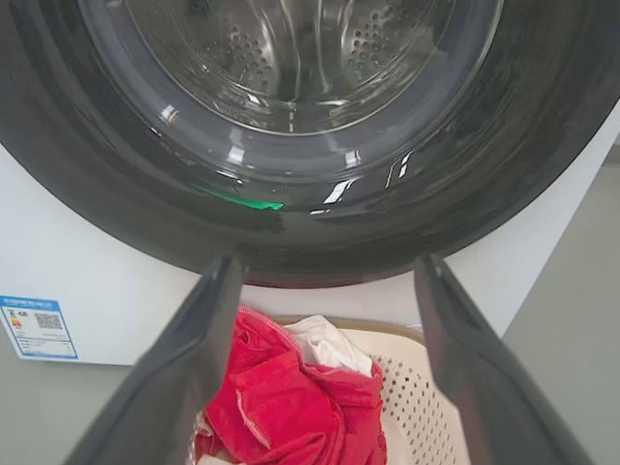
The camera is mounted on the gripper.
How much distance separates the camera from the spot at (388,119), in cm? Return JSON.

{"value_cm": 40.0}

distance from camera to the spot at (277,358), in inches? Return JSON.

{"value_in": 18.4}

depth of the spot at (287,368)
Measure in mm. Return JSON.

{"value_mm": 466}

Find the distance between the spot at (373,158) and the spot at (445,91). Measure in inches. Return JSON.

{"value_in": 3.4}

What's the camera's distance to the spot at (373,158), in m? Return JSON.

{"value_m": 0.412}

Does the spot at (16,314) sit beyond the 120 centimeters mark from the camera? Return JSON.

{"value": false}

